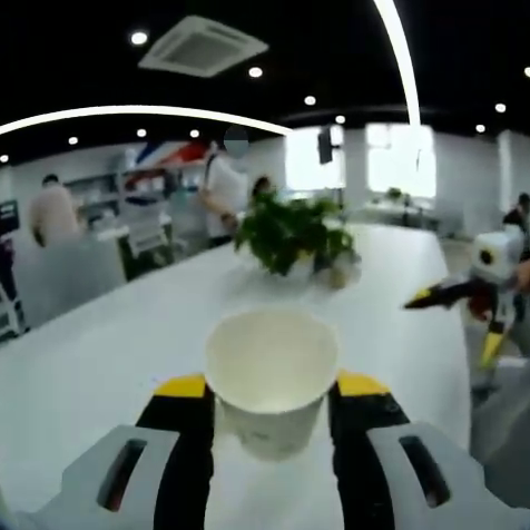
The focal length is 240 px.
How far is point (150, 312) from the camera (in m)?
0.68
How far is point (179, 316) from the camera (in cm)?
64.5
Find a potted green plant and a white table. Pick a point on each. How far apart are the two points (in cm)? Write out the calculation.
Potted green plant: pixel (298, 232), depth ≈ 65.8 cm
White table: pixel (107, 367), depth ≈ 43.2 cm
Gap across the image ≈ 57.3 cm
Depth gap = 65.8 − 43.2 = 22.6 cm
Distance = √(gap across the image² + depth gap²) = √(57.3² + 22.6²) = 61.6 cm
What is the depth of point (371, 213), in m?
2.98
